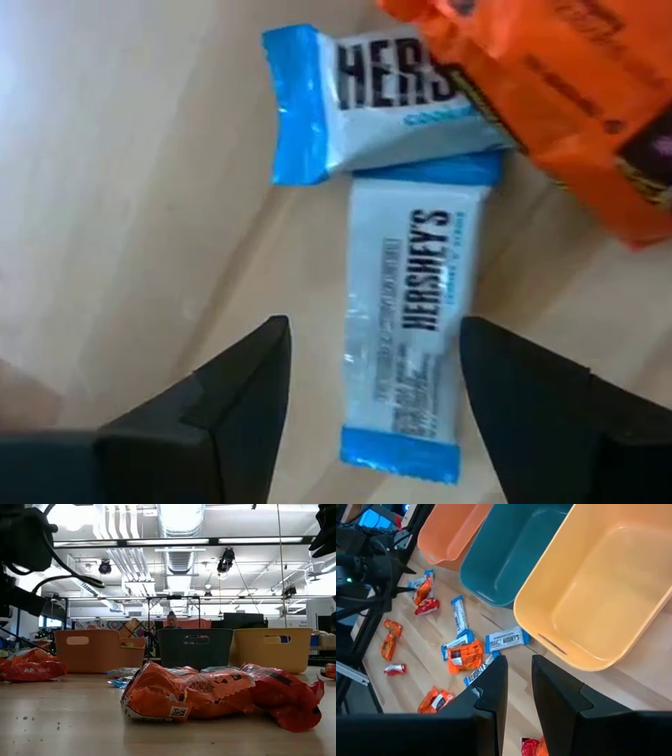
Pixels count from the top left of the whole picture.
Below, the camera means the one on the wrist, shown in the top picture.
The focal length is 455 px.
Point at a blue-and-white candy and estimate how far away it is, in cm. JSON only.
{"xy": [409, 329], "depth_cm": 11.4}
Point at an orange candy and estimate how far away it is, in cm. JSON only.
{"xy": [584, 84], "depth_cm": 6.8}
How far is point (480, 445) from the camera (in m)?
0.130
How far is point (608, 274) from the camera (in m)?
0.107
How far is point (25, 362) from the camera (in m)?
0.157
